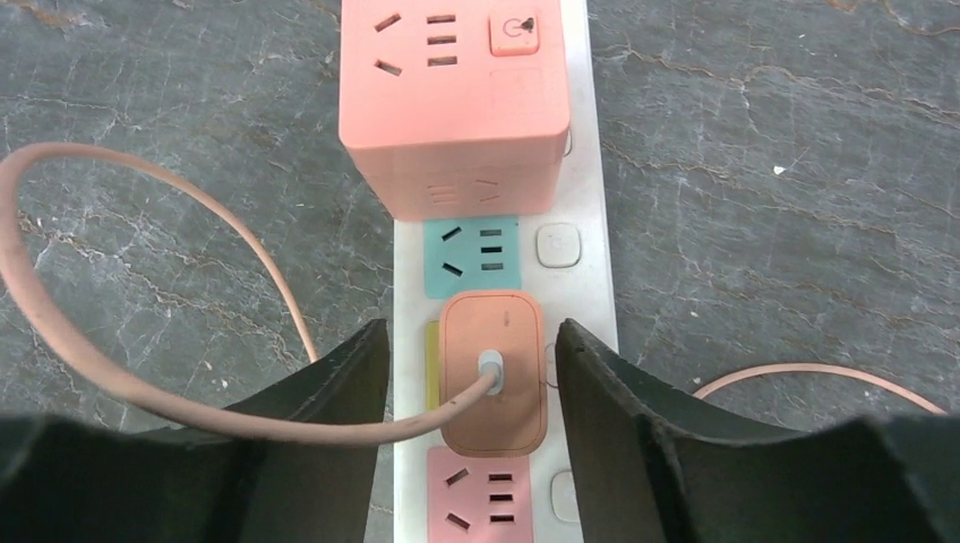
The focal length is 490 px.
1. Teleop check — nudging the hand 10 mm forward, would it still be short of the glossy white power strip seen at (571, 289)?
yes
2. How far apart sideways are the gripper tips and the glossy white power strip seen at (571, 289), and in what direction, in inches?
1.3 in to the right
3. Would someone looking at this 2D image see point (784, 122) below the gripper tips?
no
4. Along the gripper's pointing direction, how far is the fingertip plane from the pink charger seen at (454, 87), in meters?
approximately 0.033 m
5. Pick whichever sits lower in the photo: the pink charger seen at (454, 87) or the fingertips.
the fingertips
